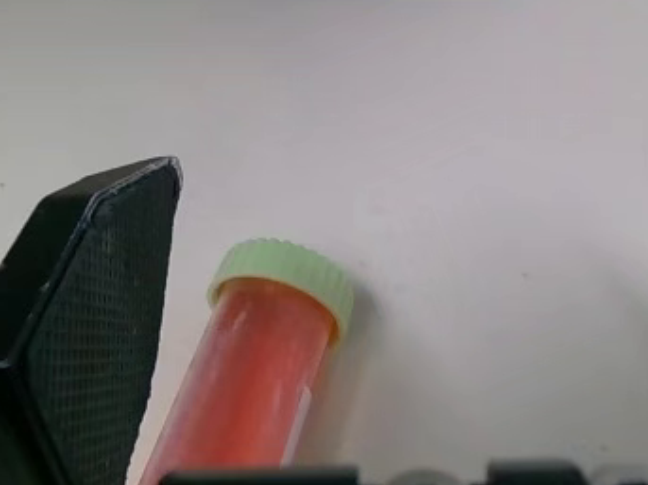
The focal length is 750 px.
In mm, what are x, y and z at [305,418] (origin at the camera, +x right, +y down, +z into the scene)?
(-4, 43, 190)

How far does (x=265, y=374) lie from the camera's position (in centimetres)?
16.7

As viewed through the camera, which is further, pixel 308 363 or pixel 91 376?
pixel 308 363

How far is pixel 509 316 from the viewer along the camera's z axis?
0.701 ft

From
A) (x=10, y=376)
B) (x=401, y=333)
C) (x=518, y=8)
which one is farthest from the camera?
(x=518, y=8)

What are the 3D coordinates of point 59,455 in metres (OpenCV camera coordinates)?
(-0.023, 0.018, 0.068)

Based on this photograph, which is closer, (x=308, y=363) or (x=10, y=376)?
(x=10, y=376)

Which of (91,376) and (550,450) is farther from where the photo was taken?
(550,450)

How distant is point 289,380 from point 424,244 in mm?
73

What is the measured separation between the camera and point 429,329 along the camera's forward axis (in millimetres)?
208

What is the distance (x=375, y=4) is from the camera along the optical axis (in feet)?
0.964

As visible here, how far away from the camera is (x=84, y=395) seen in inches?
2.85

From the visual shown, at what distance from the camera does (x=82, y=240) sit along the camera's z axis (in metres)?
0.073

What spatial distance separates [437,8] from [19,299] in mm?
263

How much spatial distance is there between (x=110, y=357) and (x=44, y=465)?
0.014m

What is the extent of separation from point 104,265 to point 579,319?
0.170 m

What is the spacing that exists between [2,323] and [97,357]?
13mm

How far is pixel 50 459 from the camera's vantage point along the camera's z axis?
6.7cm

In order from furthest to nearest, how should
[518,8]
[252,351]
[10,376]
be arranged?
[518,8]
[252,351]
[10,376]

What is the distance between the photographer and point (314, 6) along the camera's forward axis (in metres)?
0.287

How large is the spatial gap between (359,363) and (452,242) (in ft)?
0.165

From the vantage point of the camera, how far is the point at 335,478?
5.4cm

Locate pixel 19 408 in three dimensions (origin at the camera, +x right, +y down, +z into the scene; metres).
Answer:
(-0.025, 0.013, 0.063)
